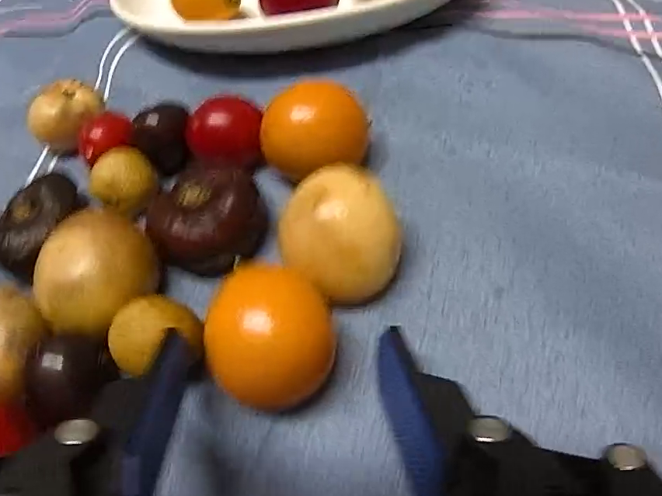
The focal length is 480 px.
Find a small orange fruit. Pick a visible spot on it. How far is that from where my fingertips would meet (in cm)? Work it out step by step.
Where the fingertips would meet: at (288, 350), depth ≈ 12.9 cm
Small orange fruit: at (270, 337), depth ≈ 11.2 cm
Forward = object depth − fingertip depth = 11.2 − 12.9 = -1.7 cm
Right of the fingertips ≈ -0.5 cm
Down from the fingertips ≈ -0.8 cm
Total distance = √(forward² + right² + down²) = √((-1.7)² + (-0.5)² + (-0.8)²) = 1.9 cm
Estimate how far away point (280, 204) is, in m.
0.17
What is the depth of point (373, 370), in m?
0.13
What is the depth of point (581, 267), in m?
0.13
